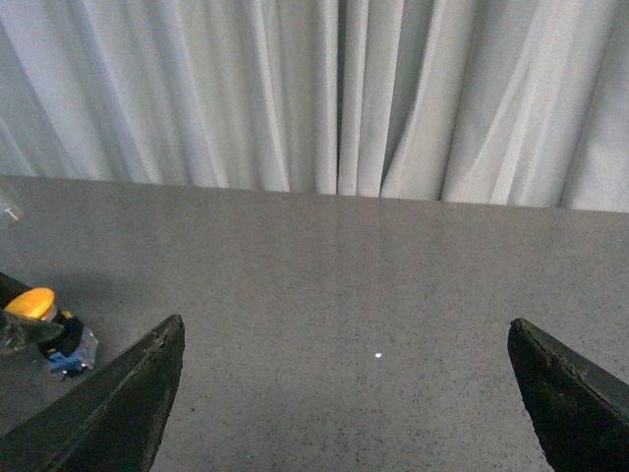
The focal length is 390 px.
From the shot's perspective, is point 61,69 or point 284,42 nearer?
point 284,42

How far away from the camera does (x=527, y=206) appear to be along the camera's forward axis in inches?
24.38

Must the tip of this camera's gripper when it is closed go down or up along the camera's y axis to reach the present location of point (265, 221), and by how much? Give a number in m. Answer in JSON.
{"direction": "up", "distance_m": 0.052}

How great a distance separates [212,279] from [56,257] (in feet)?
0.79

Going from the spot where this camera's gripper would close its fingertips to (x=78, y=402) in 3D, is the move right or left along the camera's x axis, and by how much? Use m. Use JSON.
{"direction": "left", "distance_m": 0.049}

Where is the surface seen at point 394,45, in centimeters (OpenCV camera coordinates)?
(10.4, -25.5, 50.8)

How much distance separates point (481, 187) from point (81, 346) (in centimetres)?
56.3

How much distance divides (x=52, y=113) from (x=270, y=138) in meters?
0.41

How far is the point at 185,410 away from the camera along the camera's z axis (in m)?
0.34

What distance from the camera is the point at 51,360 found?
13.50 inches

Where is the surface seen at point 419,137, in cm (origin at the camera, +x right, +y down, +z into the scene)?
(15.9, -15.7, 59.3)

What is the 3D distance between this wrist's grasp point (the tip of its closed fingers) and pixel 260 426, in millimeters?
264

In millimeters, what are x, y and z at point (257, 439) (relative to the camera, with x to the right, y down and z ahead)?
(-47, 160, 314)

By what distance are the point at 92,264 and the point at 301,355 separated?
0.33 m

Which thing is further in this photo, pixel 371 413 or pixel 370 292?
pixel 370 292

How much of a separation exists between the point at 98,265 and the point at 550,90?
652 millimetres

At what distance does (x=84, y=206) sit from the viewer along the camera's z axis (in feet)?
2.20

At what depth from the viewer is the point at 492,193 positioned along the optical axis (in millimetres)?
608

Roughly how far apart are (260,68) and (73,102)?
0.38m

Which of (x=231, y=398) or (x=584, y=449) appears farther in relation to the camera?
(x=231, y=398)

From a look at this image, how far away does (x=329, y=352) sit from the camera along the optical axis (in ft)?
1.27

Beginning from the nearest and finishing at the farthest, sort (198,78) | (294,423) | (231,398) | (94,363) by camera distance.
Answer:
(294,423)
(231,398)
(94,363)
(198,78)

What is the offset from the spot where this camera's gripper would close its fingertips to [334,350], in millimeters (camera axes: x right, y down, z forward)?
(12, 87, 289)

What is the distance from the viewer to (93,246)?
563mm

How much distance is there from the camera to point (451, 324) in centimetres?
41.4

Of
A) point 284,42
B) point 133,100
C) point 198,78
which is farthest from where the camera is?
point 133,100

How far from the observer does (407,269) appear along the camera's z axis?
497mm
